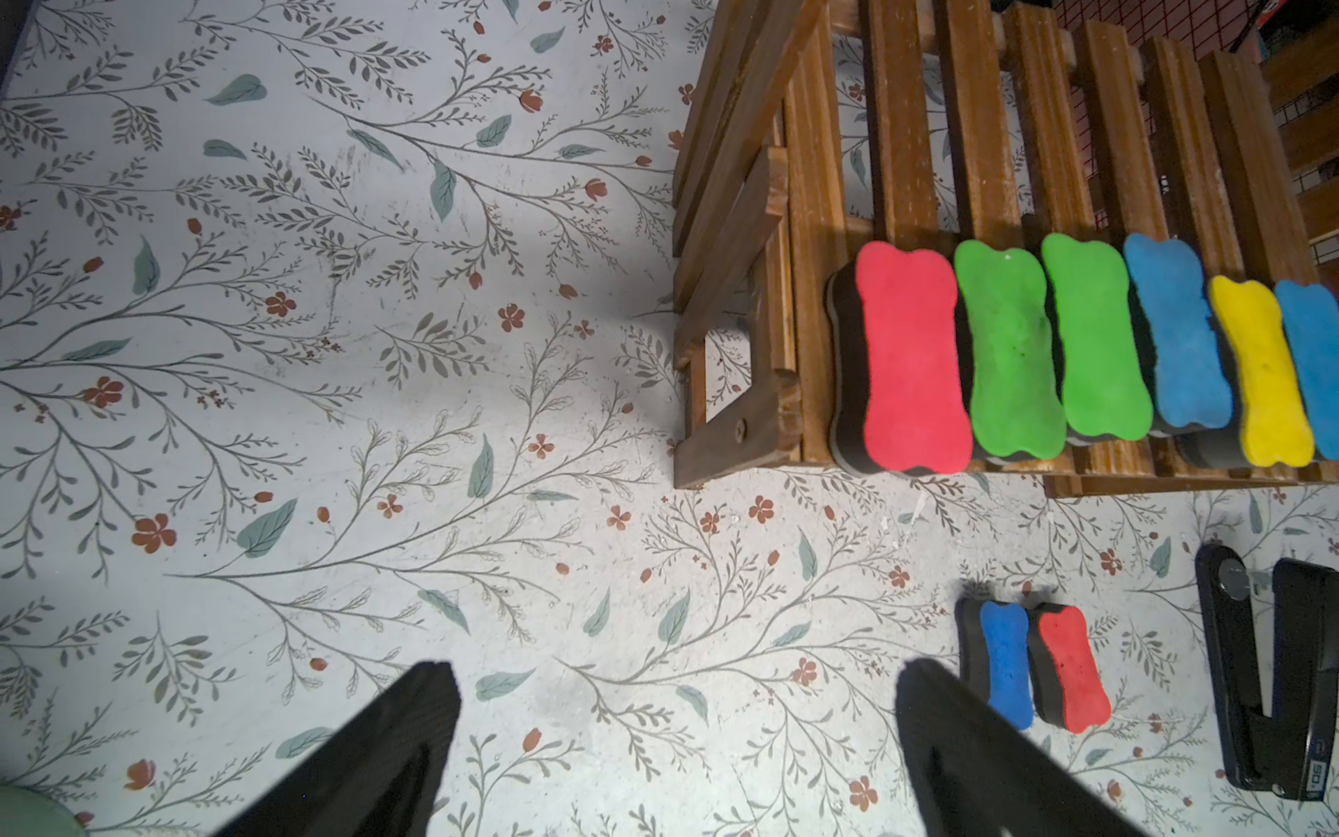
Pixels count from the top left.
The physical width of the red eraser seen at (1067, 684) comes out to 1.6 inches.
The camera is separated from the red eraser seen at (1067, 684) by 11.8 inches.
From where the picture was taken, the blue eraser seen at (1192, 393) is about 6.6 inches away.
